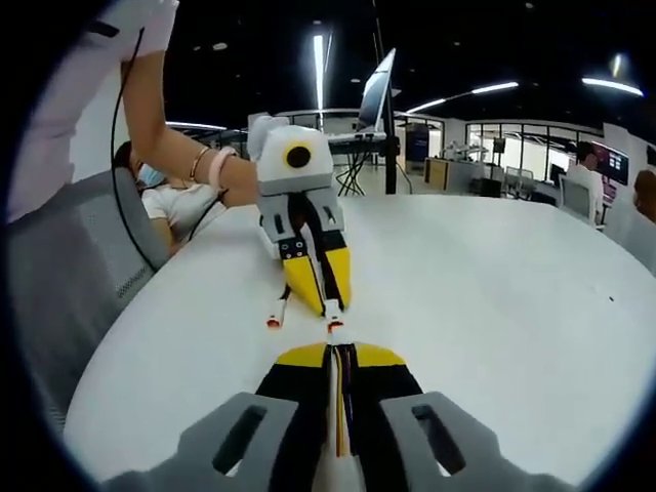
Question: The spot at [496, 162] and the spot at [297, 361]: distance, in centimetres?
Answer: roughly 605.9cm

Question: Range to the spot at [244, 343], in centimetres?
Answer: roughly 13.1cm

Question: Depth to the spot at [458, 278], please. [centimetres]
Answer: roughly 19.2cm

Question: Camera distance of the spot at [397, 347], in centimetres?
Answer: roughly 12.7cm

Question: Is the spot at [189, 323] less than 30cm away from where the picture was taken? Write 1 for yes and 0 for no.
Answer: 1

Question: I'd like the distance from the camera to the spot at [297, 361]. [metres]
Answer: roughly 0.092m

